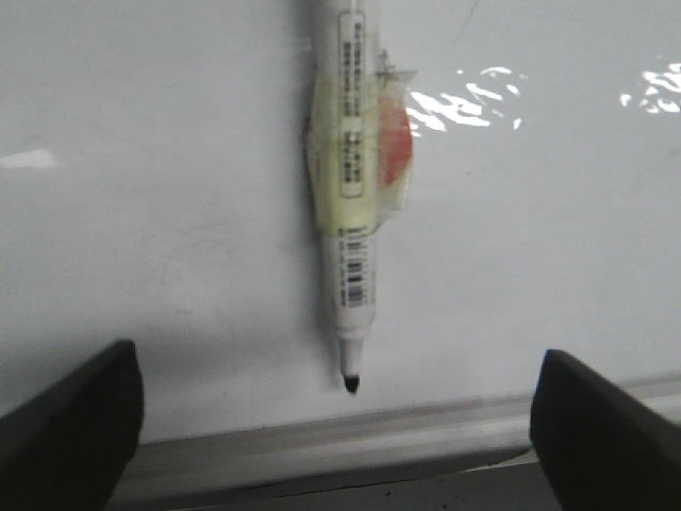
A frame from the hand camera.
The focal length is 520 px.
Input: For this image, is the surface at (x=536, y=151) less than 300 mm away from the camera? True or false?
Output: True.
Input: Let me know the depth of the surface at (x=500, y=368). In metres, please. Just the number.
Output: 0.18
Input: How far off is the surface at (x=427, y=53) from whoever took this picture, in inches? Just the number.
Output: 6
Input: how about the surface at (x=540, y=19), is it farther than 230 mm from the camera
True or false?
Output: False.
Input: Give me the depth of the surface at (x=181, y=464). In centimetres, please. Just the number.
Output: 18
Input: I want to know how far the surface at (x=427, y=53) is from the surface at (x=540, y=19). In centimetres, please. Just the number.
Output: 3
